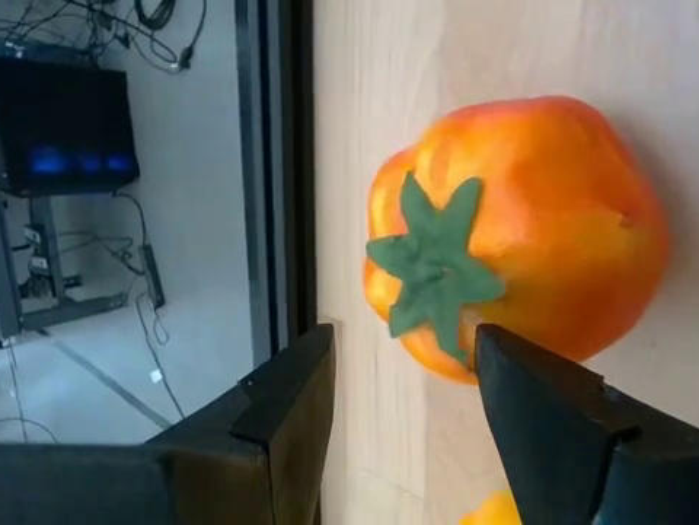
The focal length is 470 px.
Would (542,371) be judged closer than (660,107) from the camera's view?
Yes

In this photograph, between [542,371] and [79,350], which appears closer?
[542,371]

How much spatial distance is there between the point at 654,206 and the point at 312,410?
9.9 cm

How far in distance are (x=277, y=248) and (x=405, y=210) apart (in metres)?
0.108

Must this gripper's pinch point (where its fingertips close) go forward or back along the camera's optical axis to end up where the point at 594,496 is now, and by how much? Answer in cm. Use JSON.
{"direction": "back", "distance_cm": 4.5}

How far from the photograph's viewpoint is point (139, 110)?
1975mm

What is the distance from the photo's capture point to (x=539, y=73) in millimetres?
146

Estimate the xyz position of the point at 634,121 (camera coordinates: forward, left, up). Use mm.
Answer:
(132, -82, 40)

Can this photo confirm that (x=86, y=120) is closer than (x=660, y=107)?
No

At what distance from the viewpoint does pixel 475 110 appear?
0.123 meters

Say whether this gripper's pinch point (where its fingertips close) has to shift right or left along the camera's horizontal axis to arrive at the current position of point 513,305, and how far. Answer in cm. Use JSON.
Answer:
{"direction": "right", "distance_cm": 2.3}

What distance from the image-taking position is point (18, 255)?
2379mm

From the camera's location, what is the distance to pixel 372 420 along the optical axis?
8.84 inches

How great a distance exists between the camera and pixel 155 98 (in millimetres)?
1882

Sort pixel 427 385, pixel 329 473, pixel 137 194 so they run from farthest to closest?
1. pixel 137 194
2. pixel 329 473
3. pixel 427 385

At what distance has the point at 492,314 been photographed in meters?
0.110

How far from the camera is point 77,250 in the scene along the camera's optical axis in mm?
2570

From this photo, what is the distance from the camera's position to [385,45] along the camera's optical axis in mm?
182

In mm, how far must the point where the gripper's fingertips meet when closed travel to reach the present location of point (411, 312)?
16

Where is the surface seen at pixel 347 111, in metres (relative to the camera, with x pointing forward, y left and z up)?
(0.200, 0.001, 0.064)

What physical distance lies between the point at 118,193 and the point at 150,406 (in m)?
1.094

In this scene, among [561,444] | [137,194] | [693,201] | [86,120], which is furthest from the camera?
[137,194]

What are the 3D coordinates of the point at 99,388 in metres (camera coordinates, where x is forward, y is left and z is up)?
(2.907, 1.515, -0.767)

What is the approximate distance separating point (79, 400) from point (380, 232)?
11.976 ft

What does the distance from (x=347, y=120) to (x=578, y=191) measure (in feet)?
0.384

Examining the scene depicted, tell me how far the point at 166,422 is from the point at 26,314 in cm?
81.4

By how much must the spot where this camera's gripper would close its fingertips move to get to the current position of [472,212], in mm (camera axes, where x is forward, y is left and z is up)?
(2, -14, 32)
